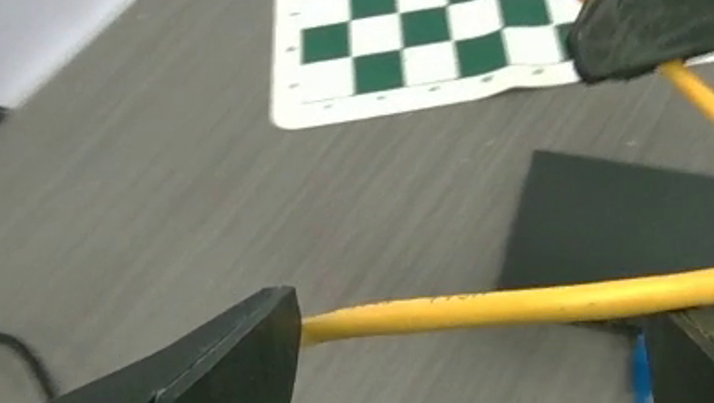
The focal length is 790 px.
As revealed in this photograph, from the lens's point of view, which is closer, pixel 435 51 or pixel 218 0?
pixel 435 51

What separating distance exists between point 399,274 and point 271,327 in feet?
1.13

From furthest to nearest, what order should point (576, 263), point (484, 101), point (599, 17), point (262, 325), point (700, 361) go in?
point (484, 101) > point (576, 263) > point (599, 17) > point (262, 325) > point (700, 361)

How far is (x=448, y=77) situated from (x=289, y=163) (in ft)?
0.41

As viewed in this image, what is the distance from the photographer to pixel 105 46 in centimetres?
64.7

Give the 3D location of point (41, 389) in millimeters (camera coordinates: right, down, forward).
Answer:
(-180, 110, 491)

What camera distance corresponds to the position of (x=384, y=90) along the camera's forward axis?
1.827 feet

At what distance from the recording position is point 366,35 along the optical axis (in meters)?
0.59

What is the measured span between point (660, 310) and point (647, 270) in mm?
303

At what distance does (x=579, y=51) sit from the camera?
191mm

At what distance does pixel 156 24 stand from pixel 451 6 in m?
0.23

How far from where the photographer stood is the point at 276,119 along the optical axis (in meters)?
0.57

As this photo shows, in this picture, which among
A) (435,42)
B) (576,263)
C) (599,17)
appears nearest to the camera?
(599,17)

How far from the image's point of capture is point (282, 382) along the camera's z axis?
14.2cm

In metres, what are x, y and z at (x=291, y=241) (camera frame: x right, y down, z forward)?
(-0.039, 0.025, 0.507)

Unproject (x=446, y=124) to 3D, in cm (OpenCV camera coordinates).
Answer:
(6.2, -5.1, 53.0)

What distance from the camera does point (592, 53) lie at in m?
0.19

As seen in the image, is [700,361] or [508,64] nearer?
[700,361]

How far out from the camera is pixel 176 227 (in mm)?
534

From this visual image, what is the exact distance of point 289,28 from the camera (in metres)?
0.61

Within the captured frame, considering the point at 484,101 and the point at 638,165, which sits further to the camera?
the point at 484,101

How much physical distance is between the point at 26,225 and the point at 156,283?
113 millimetres

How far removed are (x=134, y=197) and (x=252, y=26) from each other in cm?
16.3
